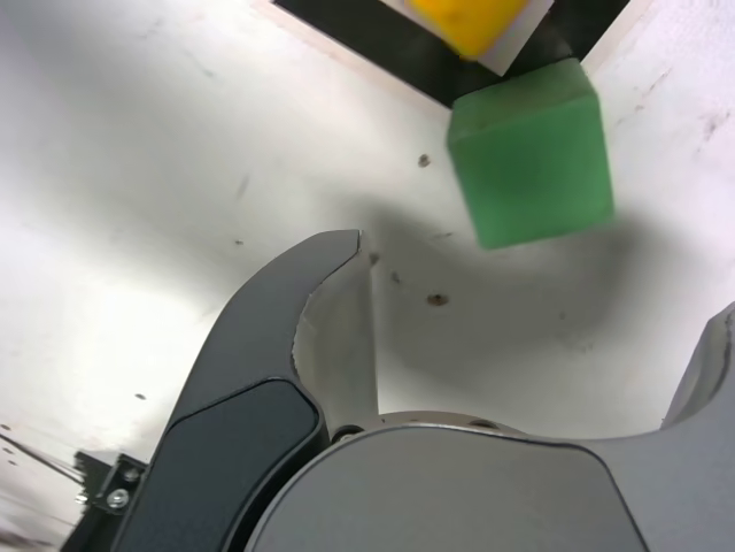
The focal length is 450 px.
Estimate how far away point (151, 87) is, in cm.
17.9
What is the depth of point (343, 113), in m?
0.169
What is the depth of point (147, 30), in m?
0.165
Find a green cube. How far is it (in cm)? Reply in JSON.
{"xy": [526, 137], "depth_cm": 11.9}
